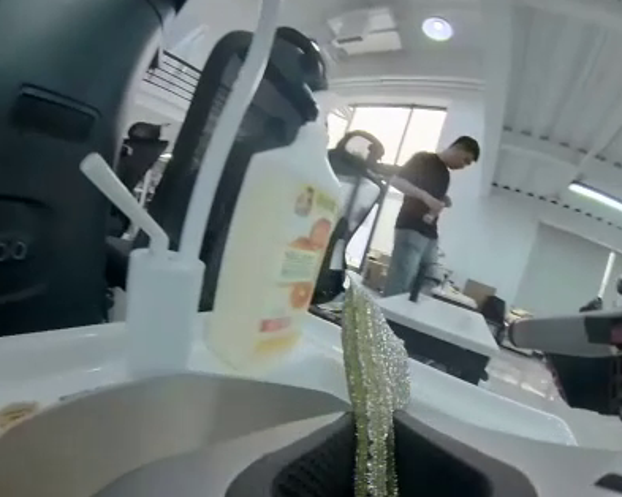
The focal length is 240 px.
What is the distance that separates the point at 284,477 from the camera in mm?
48

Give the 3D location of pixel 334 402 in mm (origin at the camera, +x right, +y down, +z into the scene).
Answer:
(14, 124, 167)

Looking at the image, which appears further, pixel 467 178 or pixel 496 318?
pixel 467 178

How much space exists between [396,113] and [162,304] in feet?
20.389

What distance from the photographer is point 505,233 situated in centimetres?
318.9

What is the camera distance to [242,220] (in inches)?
9.19

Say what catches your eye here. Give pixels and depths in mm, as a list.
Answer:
- scrubber (374, 375): 88 mm

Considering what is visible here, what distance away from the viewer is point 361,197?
122.2 centimetres

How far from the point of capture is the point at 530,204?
2994 millimetres

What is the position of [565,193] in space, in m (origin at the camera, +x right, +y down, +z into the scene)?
(3.776, -1.103, 2.412)

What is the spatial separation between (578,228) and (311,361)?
483.9cm

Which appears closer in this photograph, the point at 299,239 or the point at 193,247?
the point at 193,247

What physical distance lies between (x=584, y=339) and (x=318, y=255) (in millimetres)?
260

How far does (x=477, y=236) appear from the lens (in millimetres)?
3470

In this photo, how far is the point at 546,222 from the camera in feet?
9.167

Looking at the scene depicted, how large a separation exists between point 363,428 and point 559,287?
4730 millimetres

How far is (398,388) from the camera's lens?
9.0 centimetres

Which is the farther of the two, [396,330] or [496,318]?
[496,318]
